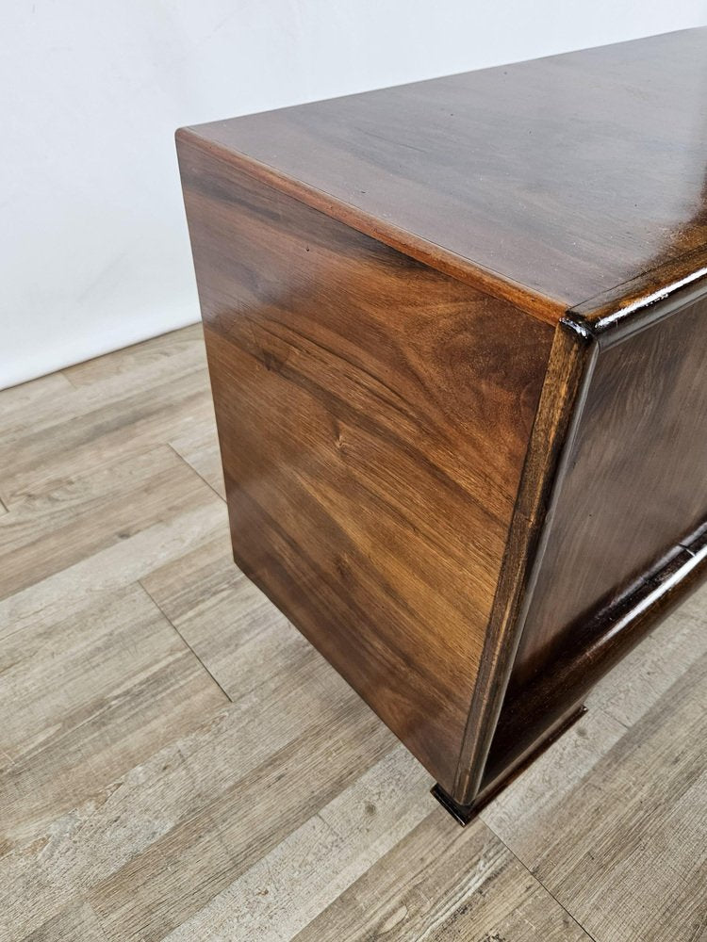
gripper aperture needed for the dark edge trim at x=526, y=541? I need it in mm.
26 millimetres.
Between the cabinet foot at x=501, y=779 and the dark edge trim at x=526, y=541, which is further from where the shot was taken?
The cabinet foot.
Taking depth into account, what's the distance between the dark edge trim at x=526, y=541 and the cabinet foot at x=501, y=779? I need it in mm.
406 millimetres.
